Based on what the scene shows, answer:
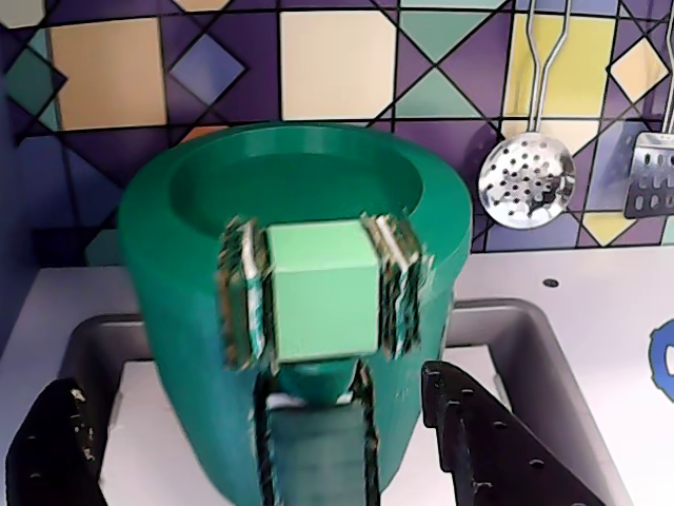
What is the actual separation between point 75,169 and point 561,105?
10.29 inches

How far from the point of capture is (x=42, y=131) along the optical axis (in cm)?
34.2

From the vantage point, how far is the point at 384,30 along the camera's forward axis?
0.336 meters

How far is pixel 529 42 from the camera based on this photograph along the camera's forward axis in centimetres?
34.6

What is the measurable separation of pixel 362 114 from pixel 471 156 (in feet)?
0.214

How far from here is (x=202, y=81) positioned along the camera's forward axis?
0.338m

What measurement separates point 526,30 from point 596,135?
0.077 meters

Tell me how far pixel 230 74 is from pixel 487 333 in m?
0.186

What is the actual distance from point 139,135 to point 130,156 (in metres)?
0.013

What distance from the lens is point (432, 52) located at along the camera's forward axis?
0.345 meters

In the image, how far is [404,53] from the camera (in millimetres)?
343

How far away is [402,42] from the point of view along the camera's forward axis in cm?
34.0

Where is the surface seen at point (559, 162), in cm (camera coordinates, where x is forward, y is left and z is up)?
(35.6, -10.3, 4.5)

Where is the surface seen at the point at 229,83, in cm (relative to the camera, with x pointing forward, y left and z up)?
(34.1, 6.6, 8.3)

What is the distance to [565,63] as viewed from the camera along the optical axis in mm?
355

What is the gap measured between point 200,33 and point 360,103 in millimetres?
87

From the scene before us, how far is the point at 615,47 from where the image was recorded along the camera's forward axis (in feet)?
1.165

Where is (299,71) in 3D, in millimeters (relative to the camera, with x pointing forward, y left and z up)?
(341, 31, 89)
